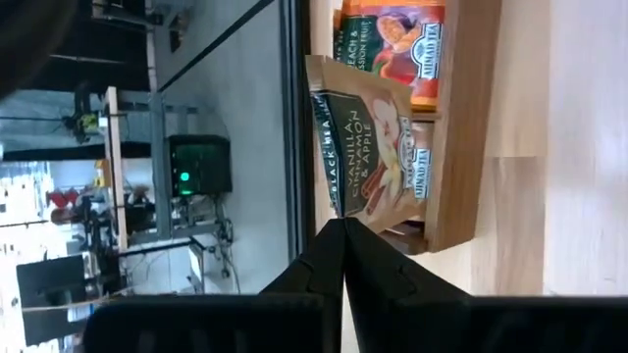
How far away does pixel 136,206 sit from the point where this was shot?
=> 2.72 meters
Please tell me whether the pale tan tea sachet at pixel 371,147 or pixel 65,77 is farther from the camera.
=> pixel 65,77
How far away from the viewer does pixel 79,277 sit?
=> 2.52 meters
